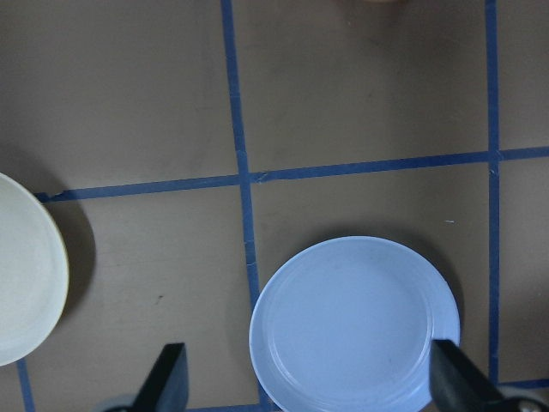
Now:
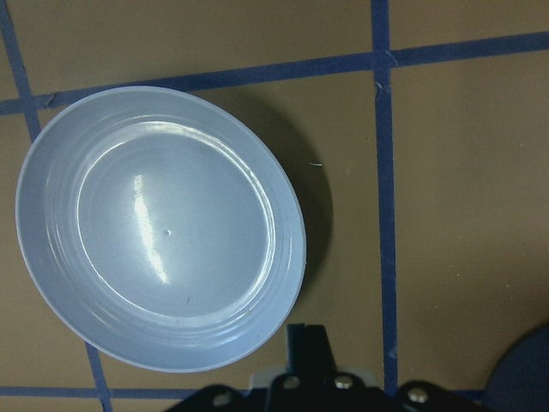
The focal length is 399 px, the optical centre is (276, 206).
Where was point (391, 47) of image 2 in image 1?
[500, 148]
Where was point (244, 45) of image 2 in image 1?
[407, 143]
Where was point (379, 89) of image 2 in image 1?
[492, 173]
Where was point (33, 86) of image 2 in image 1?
[249, 165]
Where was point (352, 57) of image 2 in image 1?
[475, 154]
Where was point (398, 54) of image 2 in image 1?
[504, 153]
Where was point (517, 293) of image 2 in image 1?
out of view
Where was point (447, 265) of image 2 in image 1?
[532, 288]
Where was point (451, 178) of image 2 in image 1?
[535, 229]
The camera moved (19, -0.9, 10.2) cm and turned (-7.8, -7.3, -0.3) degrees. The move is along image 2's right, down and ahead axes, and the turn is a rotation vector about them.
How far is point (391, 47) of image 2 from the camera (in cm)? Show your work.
Match in image 1: (500, 148)
Lens distortion: small
Without the rotation = (500, 148) rotated by (7.8, 7.3, 0.3) degrees = (582, 85)
Disparity in x = 582 - 391 = 191 px
Pixels from centre = 582 - 276 = 306 px
Depth = (focal length · move right - pixels from centre · move ahead) / disparity = (399 · 19 - 306 · 10.2) / 191 = (7581 - 3121.2) / 191 = 4459.8 / 191 = 23.3 cm
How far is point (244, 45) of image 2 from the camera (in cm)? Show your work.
Match in image 1: (407, 143)
Lens distortion: small
Without the rotation = (407, 143) rotated by (7.8, 7.3, 0.3) degrees = (472, 82)
Disparity in x = 472 - 244 = 228 px
Pixels from centre = 472 - 276 = 196 px
Depth = (focal length · move right - pixels from centre · move ahead) / disparity = (399 · 19 - 196 · 10.2) / 228 = (7581 - 1999.2) / 228 = 5581.8 / 228 = 24.5 cm
